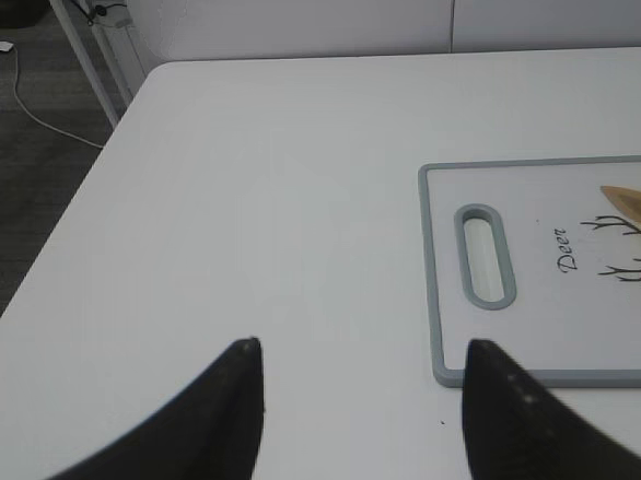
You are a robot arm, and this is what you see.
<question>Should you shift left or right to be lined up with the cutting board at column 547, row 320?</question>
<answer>My answer: right.</answer>
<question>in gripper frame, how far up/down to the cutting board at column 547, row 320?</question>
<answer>Move the gripper 126mm down.</answer>
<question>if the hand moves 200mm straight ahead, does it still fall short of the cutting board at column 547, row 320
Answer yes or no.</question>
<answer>yes</answer>
